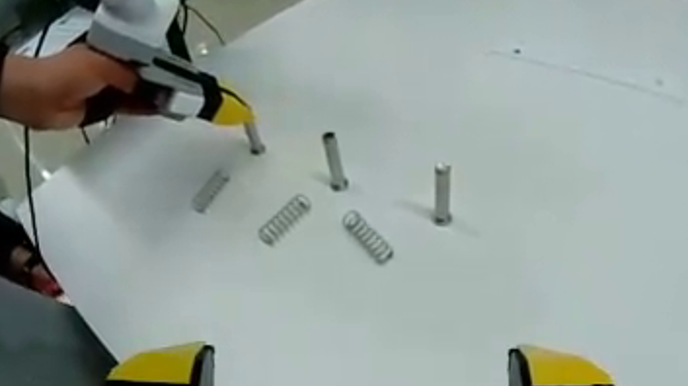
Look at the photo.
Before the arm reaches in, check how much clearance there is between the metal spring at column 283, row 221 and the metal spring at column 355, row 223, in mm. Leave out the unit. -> 39
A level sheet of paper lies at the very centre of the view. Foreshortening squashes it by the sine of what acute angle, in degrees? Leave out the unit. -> 43
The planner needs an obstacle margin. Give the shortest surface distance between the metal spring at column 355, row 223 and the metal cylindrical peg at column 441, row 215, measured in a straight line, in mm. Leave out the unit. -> 46
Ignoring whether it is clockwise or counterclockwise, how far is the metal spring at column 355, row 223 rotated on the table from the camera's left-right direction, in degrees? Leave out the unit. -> 59
